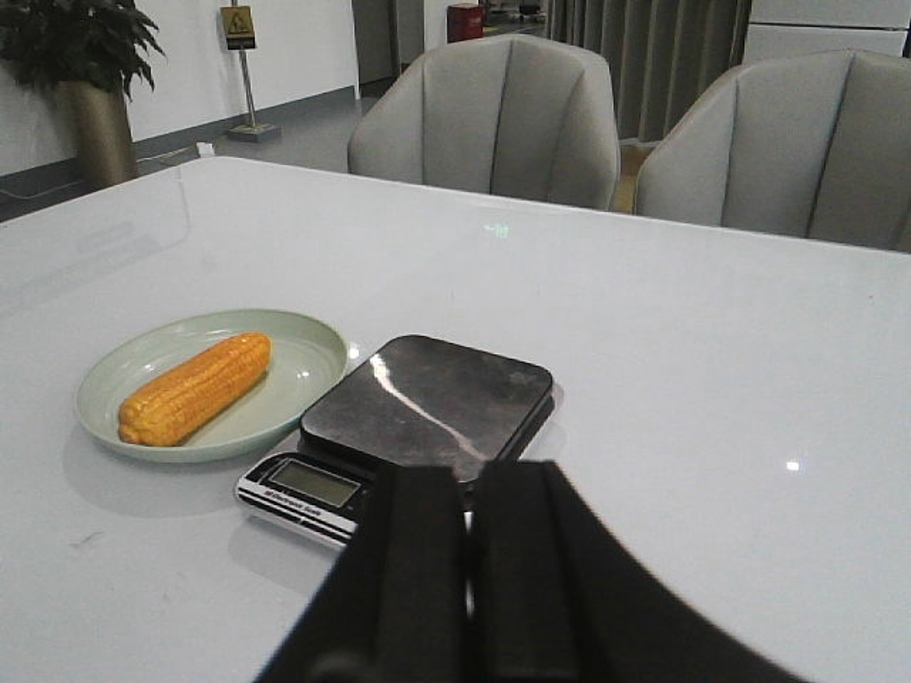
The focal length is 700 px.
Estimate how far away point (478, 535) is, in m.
0.097
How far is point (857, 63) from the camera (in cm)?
102.5
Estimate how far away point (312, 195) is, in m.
1.000
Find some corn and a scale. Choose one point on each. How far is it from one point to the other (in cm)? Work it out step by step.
Corn: at (181, 399), depth ~ 48.0 cm
Scale: at (429, 401), depth ~ 47.2 cm
Offset across the image ~ 16.9 cm
Depth offset = 48.0 - 47.2 = 0.8 cm
Straight-line distance = sqrt(offset across the image**2 + depth offset**2) = sqrt(16.9**2 + 0.8**2) = 16.9 cm
